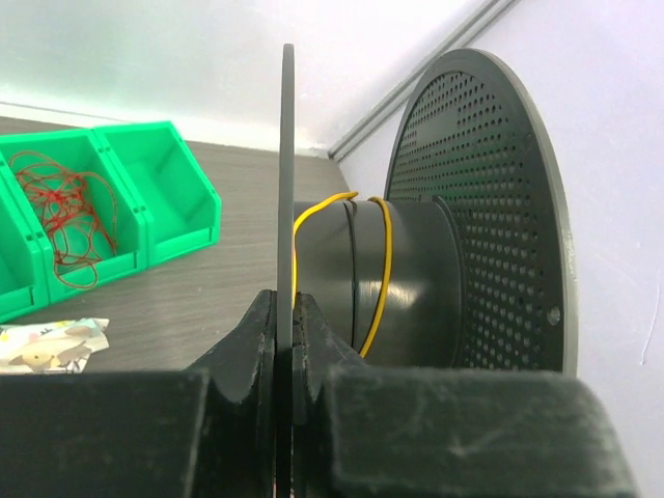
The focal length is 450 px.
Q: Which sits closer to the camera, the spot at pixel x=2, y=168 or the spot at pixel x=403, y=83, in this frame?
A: The spot at pixel x=2, y=168.
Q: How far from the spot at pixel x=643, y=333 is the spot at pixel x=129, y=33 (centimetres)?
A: 81.2cm.
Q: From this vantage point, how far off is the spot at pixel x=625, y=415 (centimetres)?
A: 68.4cm.
